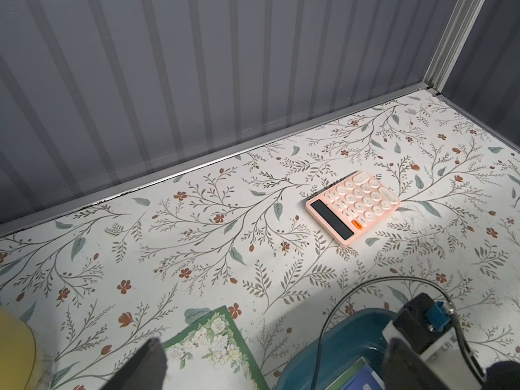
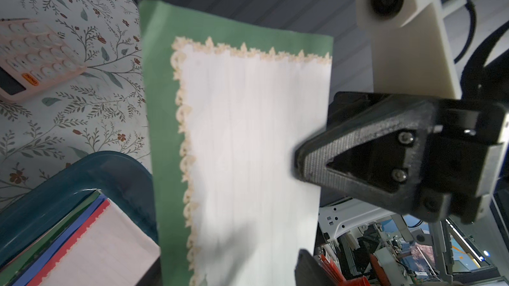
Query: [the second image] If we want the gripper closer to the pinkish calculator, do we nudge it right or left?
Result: left
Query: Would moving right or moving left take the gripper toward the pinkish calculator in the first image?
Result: right
